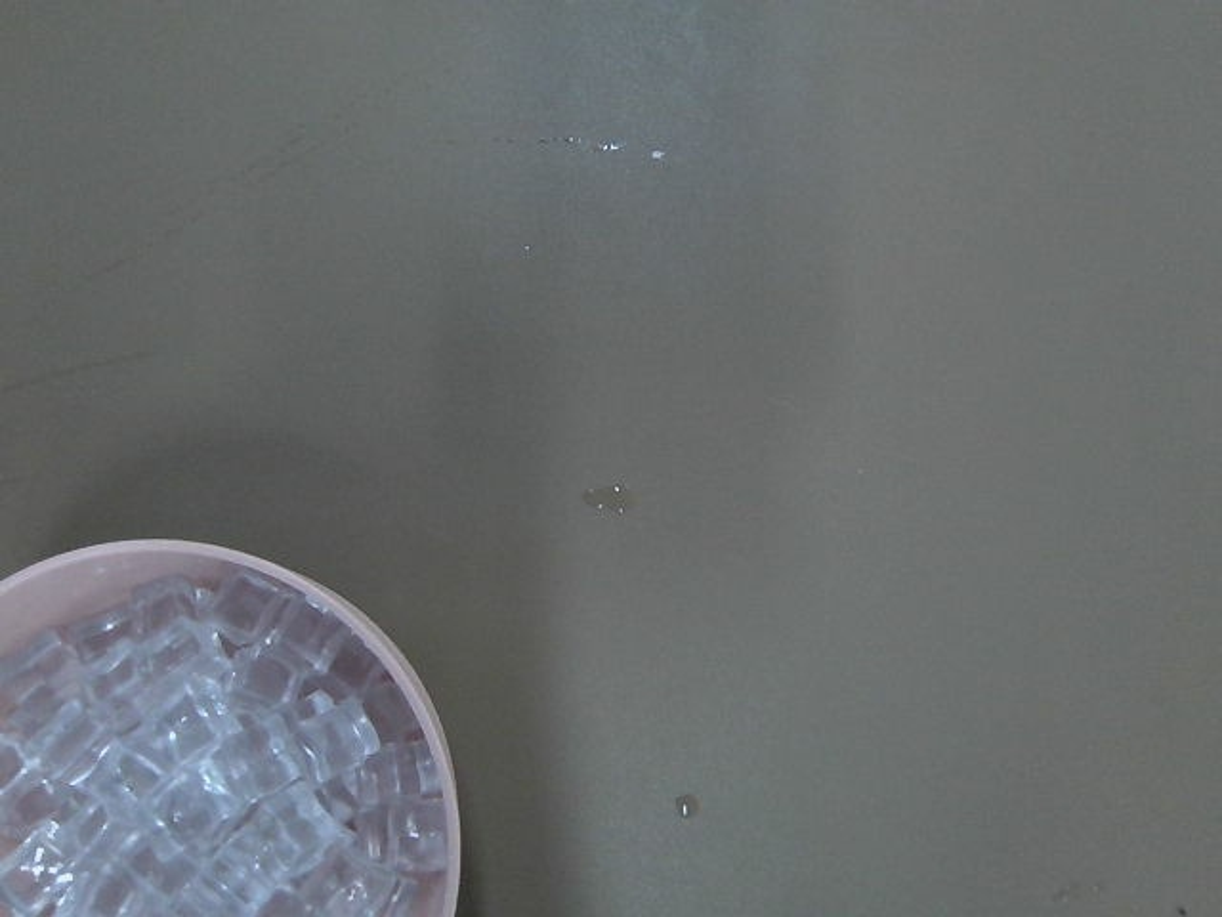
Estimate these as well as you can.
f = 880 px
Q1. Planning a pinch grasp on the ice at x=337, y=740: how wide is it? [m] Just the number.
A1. 0.025

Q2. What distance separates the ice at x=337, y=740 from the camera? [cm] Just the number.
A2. 32.1

